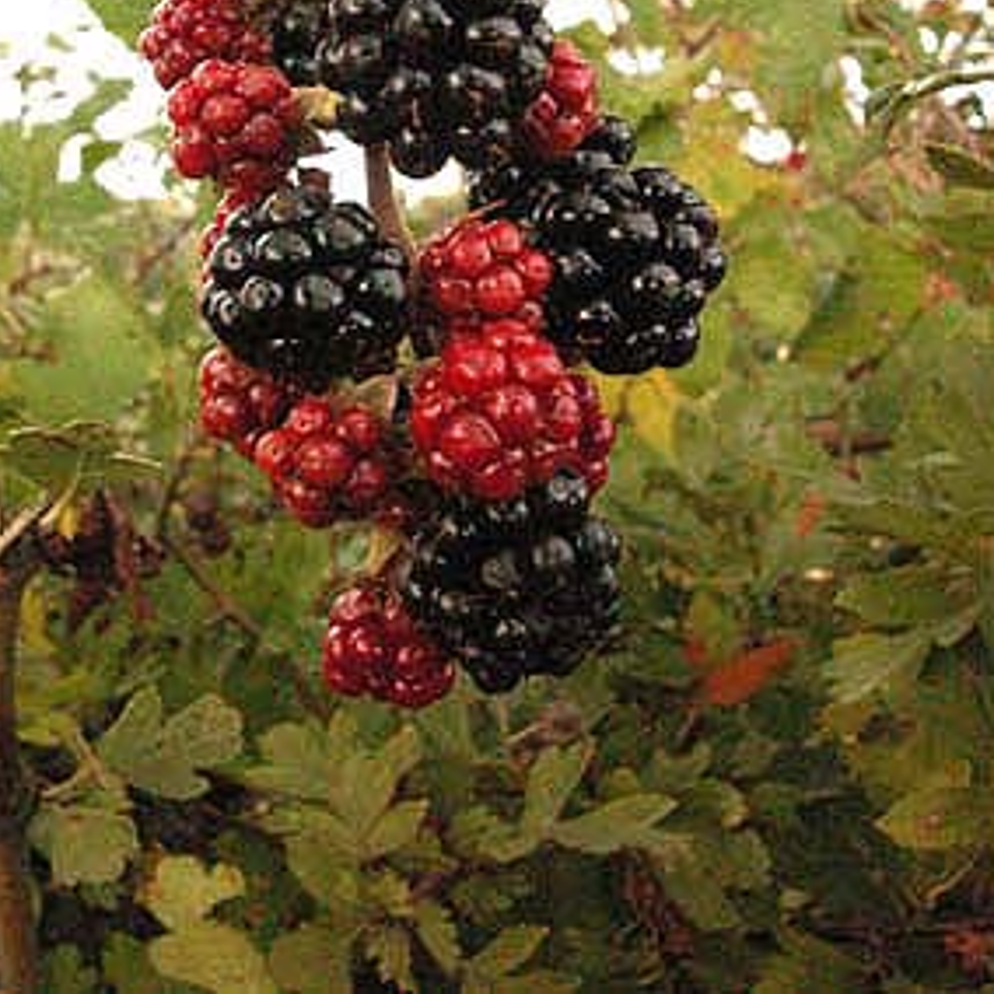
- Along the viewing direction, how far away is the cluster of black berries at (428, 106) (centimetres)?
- 26.2 centimetres
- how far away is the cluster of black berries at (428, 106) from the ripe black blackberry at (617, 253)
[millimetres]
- 25 millimetres
